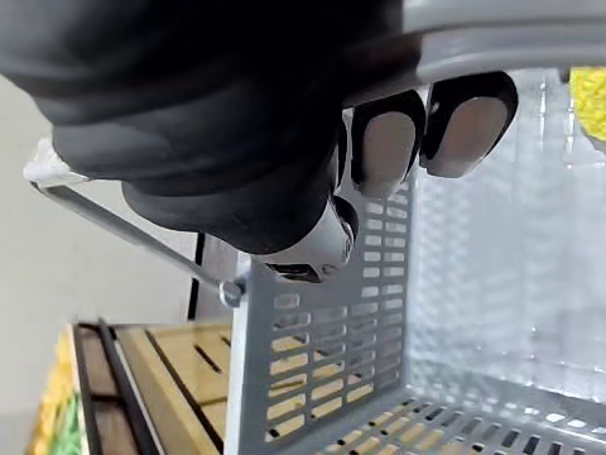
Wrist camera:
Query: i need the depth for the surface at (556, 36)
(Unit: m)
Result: 0.058
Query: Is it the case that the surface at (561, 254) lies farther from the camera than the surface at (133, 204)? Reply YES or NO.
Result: YES
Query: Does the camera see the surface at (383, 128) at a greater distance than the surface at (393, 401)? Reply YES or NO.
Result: NO
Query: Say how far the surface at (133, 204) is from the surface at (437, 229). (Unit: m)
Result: 0.315
